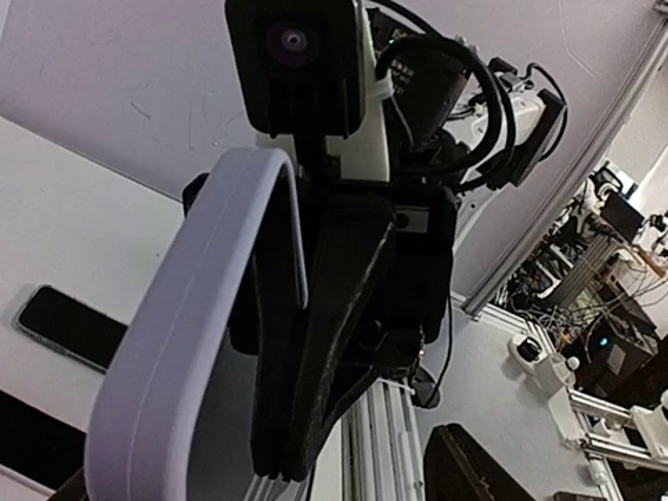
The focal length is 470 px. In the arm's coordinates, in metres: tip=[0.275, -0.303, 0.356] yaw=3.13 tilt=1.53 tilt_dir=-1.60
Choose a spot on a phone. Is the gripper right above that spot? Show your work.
Phone: at (33, 447)
Going straight down, the gripper lands at: (287, 461)
Offset right in the picture ≈ -0.110 m
Offset up in the picture ≈ 0.148 m
Picture right, in the arm's axes = (cos(yaw), sin(yaw)) = (cos(3.13), sin(3.13)) = (-1.000, 0.012)
Picture up, in the arm's axes = (-sin(yaw), cos(yaw)) = (-0.012, -1.000)
Move = offset right × picture right + offset up × picture up = -0.110 × (-1.000, 0.012) + 0.148 × (-0.012, -1.000) = (0.108, -0.149) m
Goal = tip + move = (0.275, -0.303) + (0.108, -0.149) = (0.383, -0.452) m
Length of the move = √(0.108² + (-0.149)²) = 0.184 m
Lined up (within 0.02 m)? 0.184 ≥ 0.02, so no
